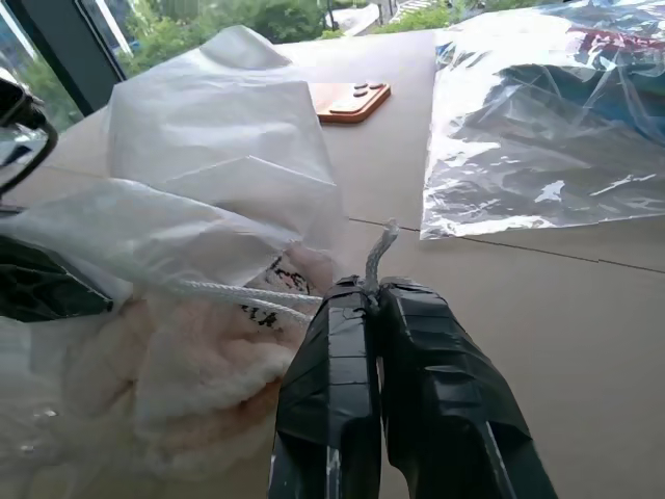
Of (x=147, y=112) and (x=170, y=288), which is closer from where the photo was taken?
(x=170, y=288)

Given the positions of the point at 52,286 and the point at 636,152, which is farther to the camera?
the point at 636,152

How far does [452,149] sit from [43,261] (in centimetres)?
25.3

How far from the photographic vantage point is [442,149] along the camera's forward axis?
0.297 metres

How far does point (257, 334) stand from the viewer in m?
0.154

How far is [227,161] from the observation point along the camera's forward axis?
15.9 cm

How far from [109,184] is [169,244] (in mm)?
41

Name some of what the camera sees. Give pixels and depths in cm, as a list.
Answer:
- towel [192, 379]: 15.0 cm

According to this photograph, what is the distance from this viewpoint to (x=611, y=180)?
23.7 centimetres

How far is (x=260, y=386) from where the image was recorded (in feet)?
0.505

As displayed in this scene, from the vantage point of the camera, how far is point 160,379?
5.95 inches

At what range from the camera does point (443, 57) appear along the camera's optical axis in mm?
390

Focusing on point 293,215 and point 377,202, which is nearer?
point 293,215

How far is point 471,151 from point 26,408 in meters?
0.310

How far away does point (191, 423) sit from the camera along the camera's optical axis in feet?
0.532

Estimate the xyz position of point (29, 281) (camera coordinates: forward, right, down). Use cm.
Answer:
(15.6, -11.5, 1.2)

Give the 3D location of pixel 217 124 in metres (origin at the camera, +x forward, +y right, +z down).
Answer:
(0.187, -0.050, -0.058)

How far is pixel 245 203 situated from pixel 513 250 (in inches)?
6.11
